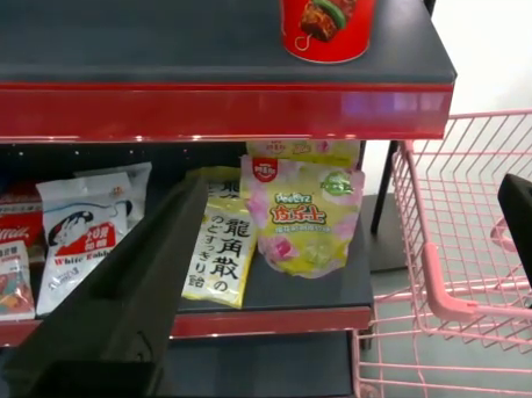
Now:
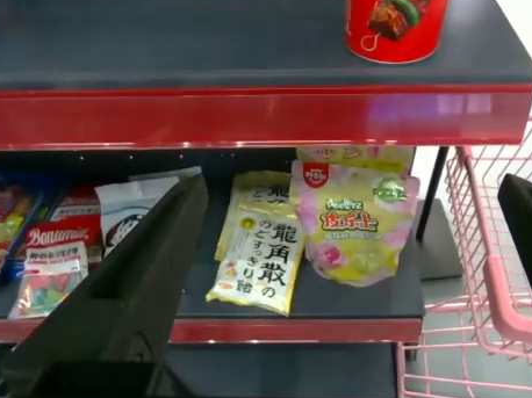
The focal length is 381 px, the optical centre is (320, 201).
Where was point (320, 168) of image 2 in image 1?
[269, 163]
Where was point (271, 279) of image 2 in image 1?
[223, 273]
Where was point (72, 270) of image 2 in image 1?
[11, 271]
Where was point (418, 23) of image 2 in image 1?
[345, 26]
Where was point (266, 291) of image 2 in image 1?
[218, 285]
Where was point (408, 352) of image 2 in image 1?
[363, 341]
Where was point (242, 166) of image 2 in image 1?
[192, 162]
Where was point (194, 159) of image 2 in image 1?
[144, 155]
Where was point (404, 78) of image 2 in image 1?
[335, 77]
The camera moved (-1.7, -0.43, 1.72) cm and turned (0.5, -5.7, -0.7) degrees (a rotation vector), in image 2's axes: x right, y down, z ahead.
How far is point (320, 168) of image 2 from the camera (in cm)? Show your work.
Match in image 1: (269, 163)
Lens distortion: small
Without the rotation = (269, 163) rotated by (-0.5, 5.7, 0.7) degrees = (308, 166)
Parallax in x = 308 - 320 = -12 px
Pixels from centre = 308 - 320 = -12 px
Depth = (focal length · move right - pixels from centre · move ahead) / parallax = (381 · (-1.7) - (-12) · 1.72) / (-12) = (-647.7 - (-20.64)) / (-12) = -627.06 / (-12) = 52.3 cm
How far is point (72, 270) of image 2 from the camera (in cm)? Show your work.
Match in image 1: (11, 271)
Lens distortion: small
Without the rotation = (11, 271) rotated by (-0.5, 5.7, 0.7) degrees = (68, 266)
Parallax in x = 68 - 72 = -4 px, too small to triangulate
Depth by eye ≈ 60.8 cm
